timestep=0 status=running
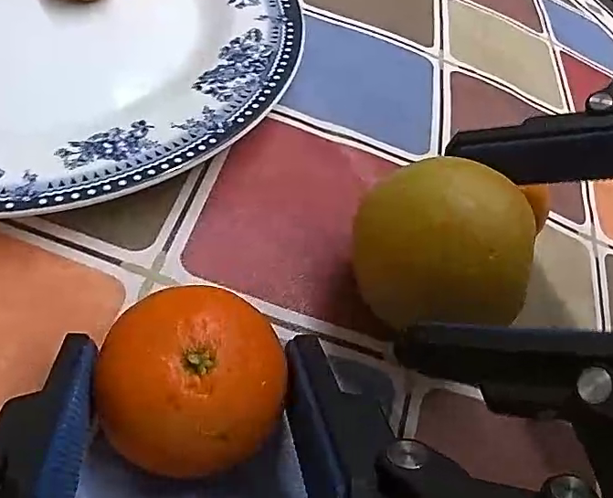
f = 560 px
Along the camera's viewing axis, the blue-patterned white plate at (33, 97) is 16.0 cm out.
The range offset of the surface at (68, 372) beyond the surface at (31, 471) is 2.5 cm.
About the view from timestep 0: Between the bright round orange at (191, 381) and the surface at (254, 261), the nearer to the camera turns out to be the bright round orange at (191, 381).
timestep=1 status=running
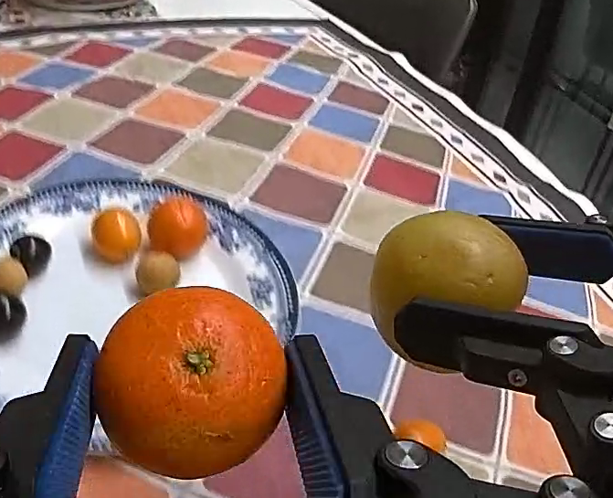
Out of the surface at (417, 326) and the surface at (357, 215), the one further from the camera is the surface at (357, 215).
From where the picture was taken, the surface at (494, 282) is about 15.2 cm away.
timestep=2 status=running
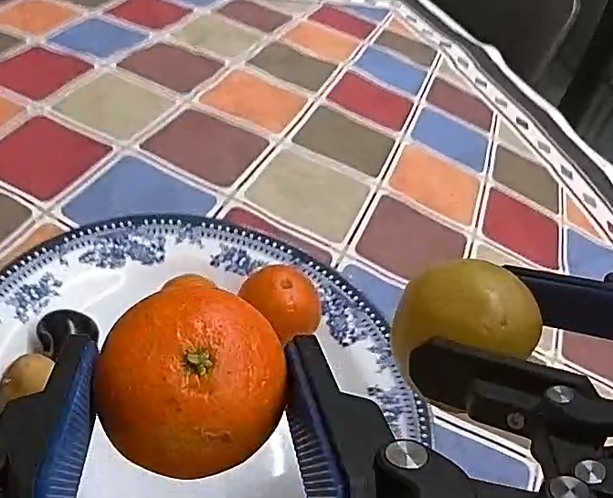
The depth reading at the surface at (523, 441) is 27.2 cm.
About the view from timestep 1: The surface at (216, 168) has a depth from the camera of 45.7 cm.
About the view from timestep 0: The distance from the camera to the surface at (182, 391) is 9.7 cm.
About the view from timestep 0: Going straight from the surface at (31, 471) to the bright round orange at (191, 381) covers 3.4 cm.
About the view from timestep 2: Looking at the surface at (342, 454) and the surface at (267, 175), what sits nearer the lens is the surface at (342, 454).
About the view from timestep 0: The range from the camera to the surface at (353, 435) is 9.0 cm.
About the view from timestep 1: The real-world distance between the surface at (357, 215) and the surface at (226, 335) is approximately 34.7 cm.
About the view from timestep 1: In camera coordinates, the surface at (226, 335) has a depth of 10.4 cm.
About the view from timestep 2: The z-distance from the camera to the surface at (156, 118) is 36.8 cm.
